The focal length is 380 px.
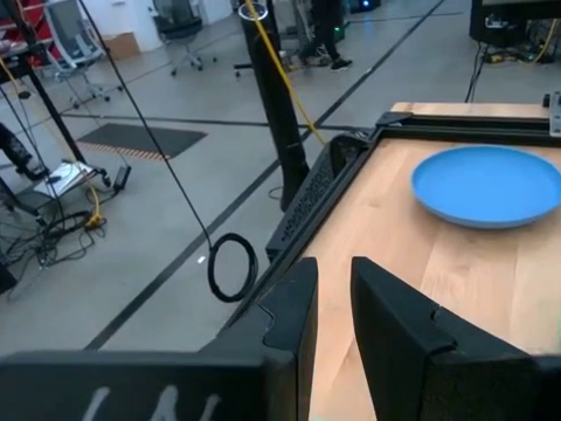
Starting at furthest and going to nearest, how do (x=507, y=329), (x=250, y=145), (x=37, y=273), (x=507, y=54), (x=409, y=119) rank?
(x=507, y=54) > (x=250, y=145) > (x=37, y=273) > (x=409, y=119) > (x=507, y=329)

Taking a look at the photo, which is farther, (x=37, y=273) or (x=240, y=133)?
(x=240, y=133)

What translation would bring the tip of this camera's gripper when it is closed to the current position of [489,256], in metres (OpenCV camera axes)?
(0.232, 0.035, 0.326)

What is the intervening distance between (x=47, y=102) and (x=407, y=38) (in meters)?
3.80

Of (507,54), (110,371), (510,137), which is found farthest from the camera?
(507,54)

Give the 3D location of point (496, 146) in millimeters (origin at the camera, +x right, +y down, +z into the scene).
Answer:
(335, -99, 569)

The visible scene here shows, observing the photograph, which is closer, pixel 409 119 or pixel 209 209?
pixel 409 119

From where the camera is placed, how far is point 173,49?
5.78 meters

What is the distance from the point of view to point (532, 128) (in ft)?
2.07

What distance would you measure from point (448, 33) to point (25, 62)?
4.13 metres

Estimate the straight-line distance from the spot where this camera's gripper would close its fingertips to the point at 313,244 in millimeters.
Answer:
412

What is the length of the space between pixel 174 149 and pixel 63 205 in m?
0.90

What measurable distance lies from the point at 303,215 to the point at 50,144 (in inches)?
136.59

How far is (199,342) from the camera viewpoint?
58.15 inches

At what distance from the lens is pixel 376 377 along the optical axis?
0.08 meters

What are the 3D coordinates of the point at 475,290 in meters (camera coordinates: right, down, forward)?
(0.213, 0.087, 0.400)

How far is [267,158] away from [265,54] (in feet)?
3.85

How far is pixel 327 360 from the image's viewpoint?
14.61 inches

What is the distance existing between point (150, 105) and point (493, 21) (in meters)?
3.79

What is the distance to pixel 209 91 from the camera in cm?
415.8

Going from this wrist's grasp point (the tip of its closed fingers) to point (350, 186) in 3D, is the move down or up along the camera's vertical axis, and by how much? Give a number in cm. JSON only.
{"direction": "up", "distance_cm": 5.9}

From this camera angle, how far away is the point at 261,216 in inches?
81.92

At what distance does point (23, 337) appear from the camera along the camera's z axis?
172.1cm

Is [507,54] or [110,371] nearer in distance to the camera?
[110,371]

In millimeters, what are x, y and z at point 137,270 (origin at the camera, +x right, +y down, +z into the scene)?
(-716, 303, 1933)

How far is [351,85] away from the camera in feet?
11.47

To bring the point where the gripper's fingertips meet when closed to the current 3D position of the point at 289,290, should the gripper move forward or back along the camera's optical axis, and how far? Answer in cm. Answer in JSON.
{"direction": "back", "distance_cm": 2.7}
